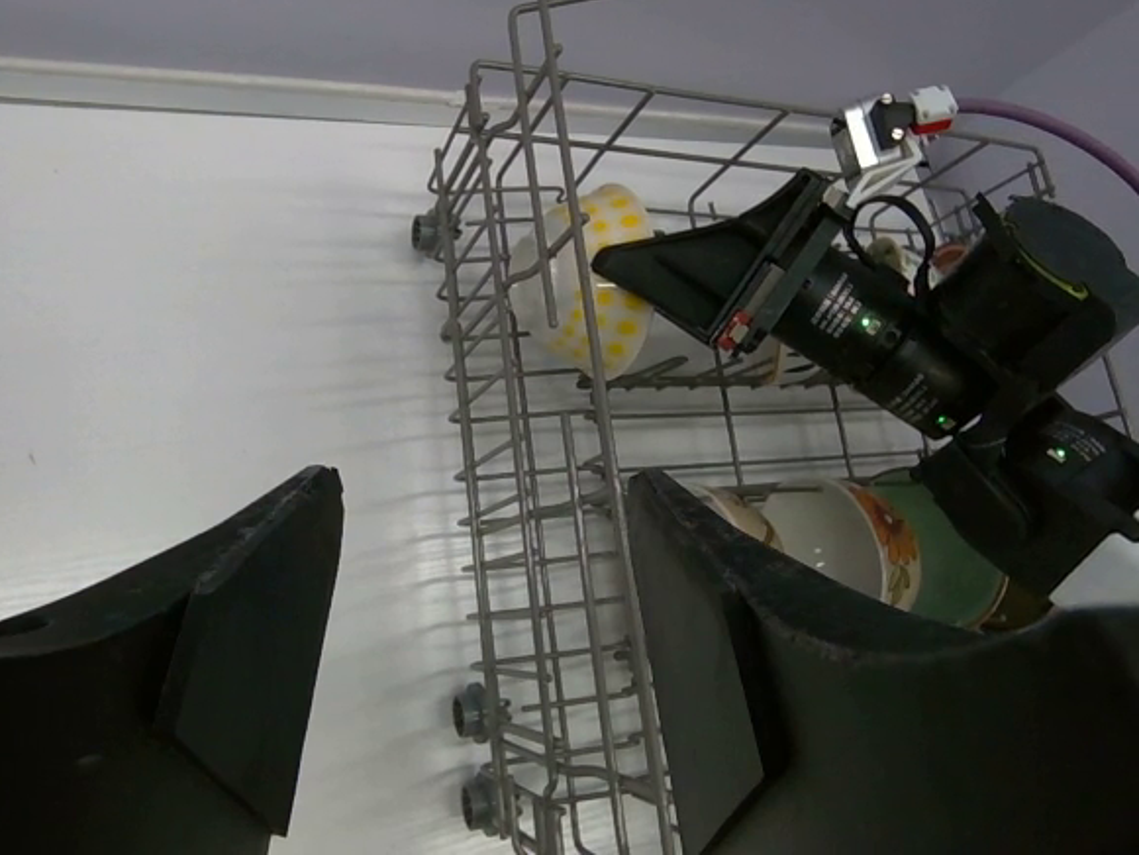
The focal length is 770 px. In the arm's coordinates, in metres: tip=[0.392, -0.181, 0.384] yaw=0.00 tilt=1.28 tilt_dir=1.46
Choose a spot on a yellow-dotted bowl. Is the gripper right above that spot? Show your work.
Yellow-dotted bowl: at (614, 208)
Spot straight below the gripper: (302, 627)
Error right in the picture ≈ 0.133 m
Error up in the picture ≈ 0.217 m
Picture right, in the arm's axes = (cos(yaw), sin(yaw)) = (cos(0.00), sin(0.00)) = (1.000, 0.000)
Picture up, in the arm's axes = (-sin(yaw), cos(yaw)) = (0.000, 1.000)
Move = error right * picture right + error up * picture up = 0.133 * (1.000, 0.000) + 0.217 * (0.000, 1.000) = (0.133, 0.217) m
Target = tip + move = (0.392, -0.181) + (0.133, 0.217) = (0.525, 0.036) m
Length of the move = sqrt(0.133^2 + 0.217^2) = 0.255 m
Lined up (within 0.02 m)? 0.255 >= 0.02, so no
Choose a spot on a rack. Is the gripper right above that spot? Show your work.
Rack: at (553, 438)
Spot straight below the gripper: (302, 627)
Error right in the picture ≈ 0.161 m
Error up in the picture ≈ 0.135 m
Picture right, in the arm's axes = (cos(yaw), sin(yaw)) = (cos(0.00), sin(0.00)) = (1.000, 0.000)
Picture up, in the arm's axes = (-sin(yaw), cos(yaw)) = (0.000, 1.000)
Move = error right * picture right + error up * picture up = 0.161 * (1.000, 0.000) + 0.135 * (0.000, 1.000) = (0.161, 0.135) m
Target = tip + move = (0.392, -0.181) + (0.161, 0.135) = (0.553, -0.046) m
Length of the move = sqrt(0.161^2 + 0.135^2) = 0.210 m
Lined up (within 0.02 m)? 0.210 >= 0.02, so no
